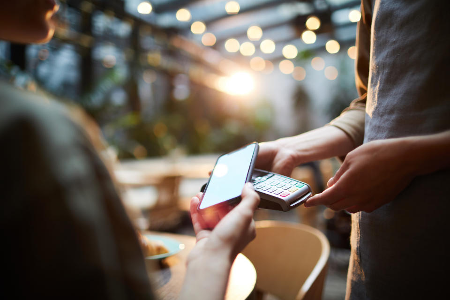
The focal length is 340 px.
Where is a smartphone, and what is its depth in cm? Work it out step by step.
Pixel: (229, 177)
Edge pixels: (201, 212), (255, 142)
Span in the image = √((255 - 201)² + (212 - 142)²) = 88 px
Actual span ≈ 13.0 cm
Distance = focal length · actual span / span in the image = 340 · 13.0 / 88 = 50.2 cm
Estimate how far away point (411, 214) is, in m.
0.416
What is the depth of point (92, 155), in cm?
25.7
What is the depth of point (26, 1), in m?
0.459
